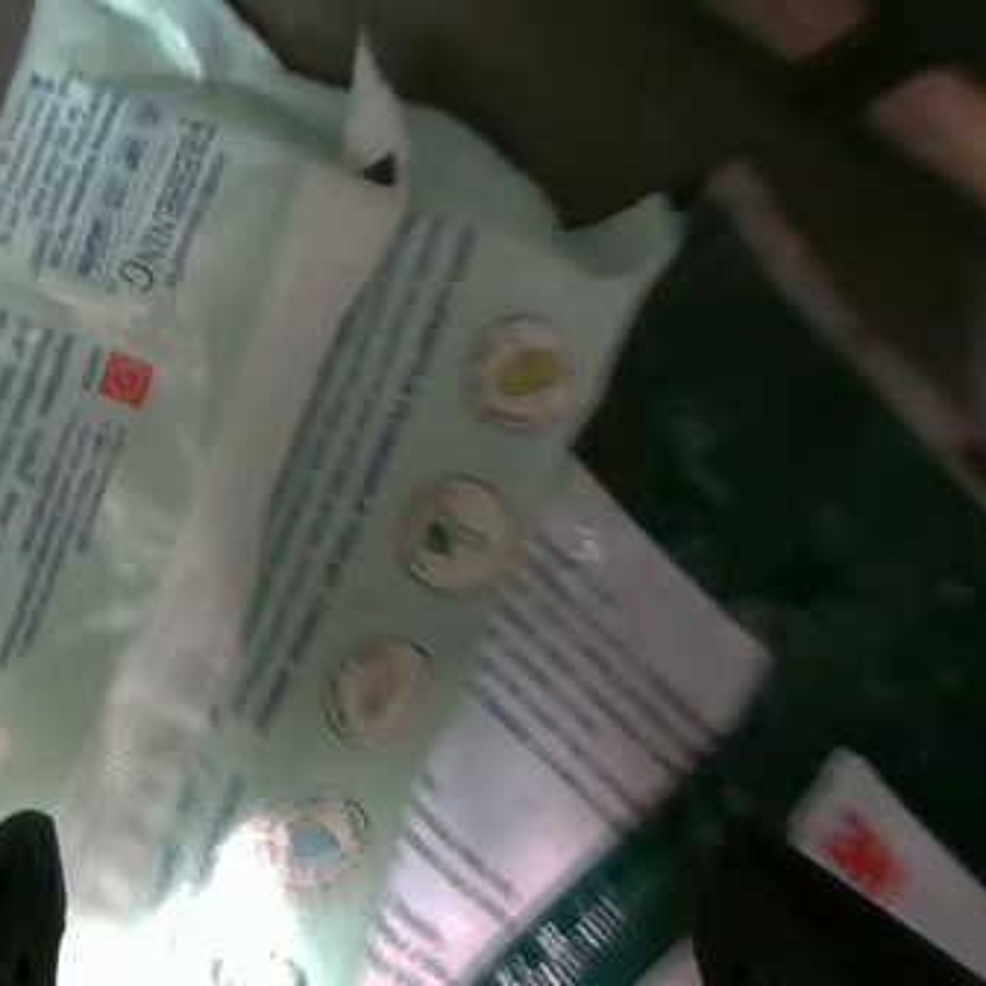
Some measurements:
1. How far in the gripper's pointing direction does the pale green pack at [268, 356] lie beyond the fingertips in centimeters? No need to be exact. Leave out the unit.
3
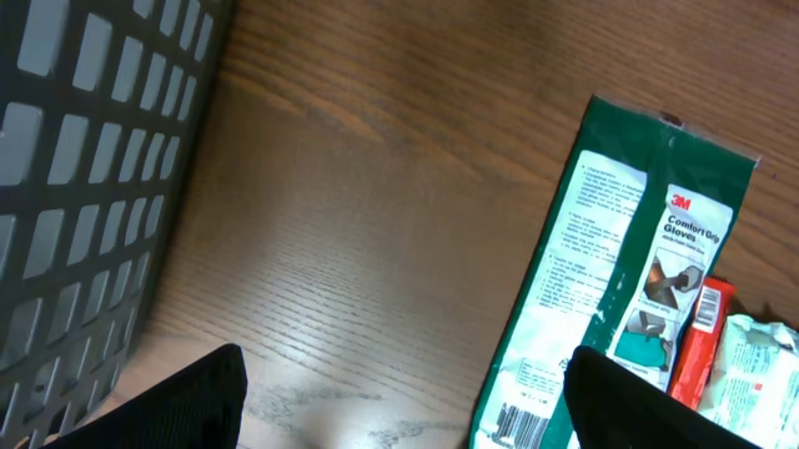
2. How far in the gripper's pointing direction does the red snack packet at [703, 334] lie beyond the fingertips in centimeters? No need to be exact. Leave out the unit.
17
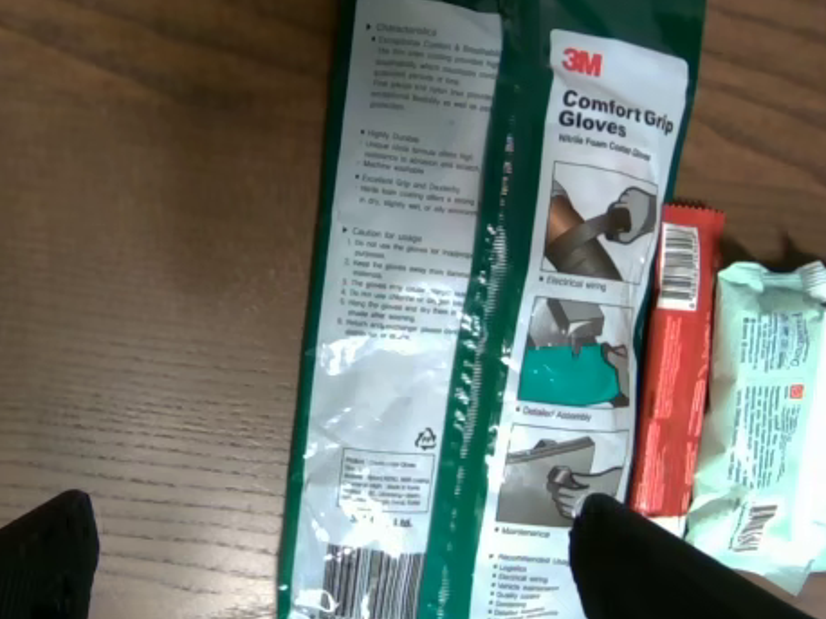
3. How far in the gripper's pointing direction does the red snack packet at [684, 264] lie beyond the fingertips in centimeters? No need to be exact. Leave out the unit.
14
